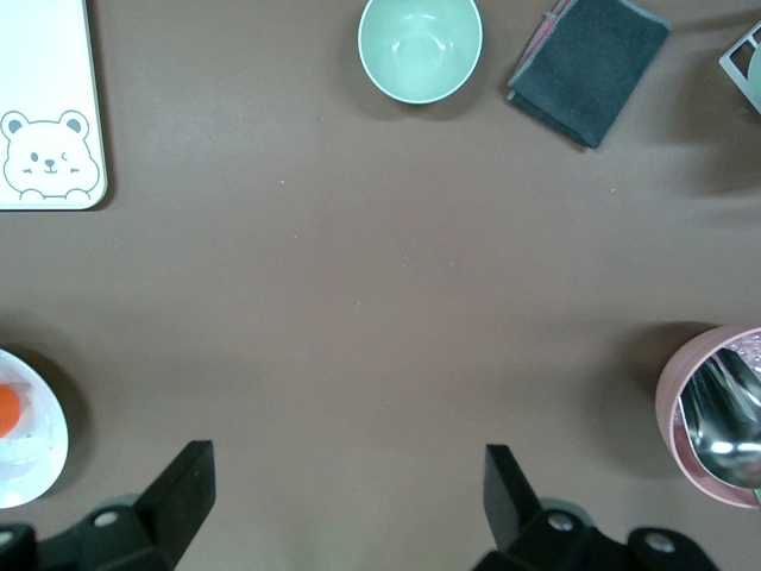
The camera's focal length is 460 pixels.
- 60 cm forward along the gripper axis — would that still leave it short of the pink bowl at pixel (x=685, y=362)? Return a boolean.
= False
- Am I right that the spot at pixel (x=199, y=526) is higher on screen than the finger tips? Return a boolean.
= False
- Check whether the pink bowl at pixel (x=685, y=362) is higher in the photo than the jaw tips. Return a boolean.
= True
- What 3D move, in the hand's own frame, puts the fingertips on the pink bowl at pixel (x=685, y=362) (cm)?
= 32.5 to the right / 5.3 down / 29.9 forward
